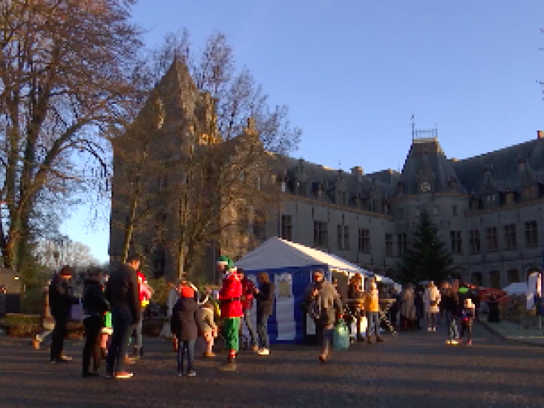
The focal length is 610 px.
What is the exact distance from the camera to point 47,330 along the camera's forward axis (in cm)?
1459

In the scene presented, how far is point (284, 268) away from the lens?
15.8 meters

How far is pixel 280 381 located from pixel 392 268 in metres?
48.8

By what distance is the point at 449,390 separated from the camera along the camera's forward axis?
298 inches

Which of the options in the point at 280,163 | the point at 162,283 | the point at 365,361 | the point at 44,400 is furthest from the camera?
the point at 280,163

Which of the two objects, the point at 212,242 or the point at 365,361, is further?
the point at 212,242

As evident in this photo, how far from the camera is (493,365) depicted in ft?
33.6

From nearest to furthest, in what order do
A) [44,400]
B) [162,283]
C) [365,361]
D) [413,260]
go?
1. [44,400]
2. [365,361]
3. [162,283]
4. [413,260]

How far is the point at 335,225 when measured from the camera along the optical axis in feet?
168

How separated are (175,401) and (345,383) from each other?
250 centimetres

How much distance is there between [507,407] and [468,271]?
163 ft

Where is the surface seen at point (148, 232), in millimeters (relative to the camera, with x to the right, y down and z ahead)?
(-5981, 1387, 29542)

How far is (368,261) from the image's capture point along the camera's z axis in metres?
53.0

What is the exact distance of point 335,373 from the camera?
9139mm

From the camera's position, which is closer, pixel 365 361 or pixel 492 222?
pixel 365 361

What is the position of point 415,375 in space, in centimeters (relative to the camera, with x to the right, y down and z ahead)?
(210, 252, 891)

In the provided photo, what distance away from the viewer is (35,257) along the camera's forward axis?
29.2 metres

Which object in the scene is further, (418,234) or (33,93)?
(418,234)

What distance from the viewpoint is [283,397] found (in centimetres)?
693

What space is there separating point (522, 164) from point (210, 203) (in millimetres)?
33508

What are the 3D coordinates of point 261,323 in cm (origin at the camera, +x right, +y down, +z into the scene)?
(-21, 243, 1231)

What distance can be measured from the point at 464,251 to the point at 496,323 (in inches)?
1222

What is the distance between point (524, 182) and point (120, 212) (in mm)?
35951
